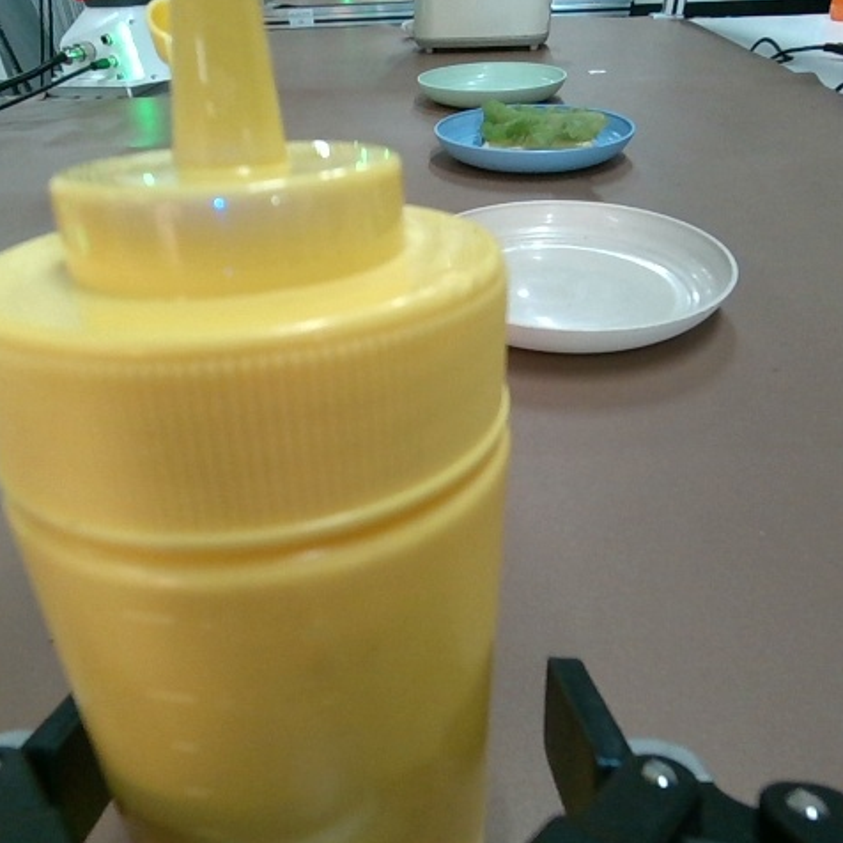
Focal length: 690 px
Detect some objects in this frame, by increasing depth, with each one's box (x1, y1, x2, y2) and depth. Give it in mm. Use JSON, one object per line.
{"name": "white plate", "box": [462, 200, 739, 352], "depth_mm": 438}
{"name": "green lettuce", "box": [482, 101, 607, 149], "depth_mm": 653}
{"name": "blue plate", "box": [434, 110, 636, 174], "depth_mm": 701}
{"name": "white plate", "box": [418, 62, 567, 108], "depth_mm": 911}

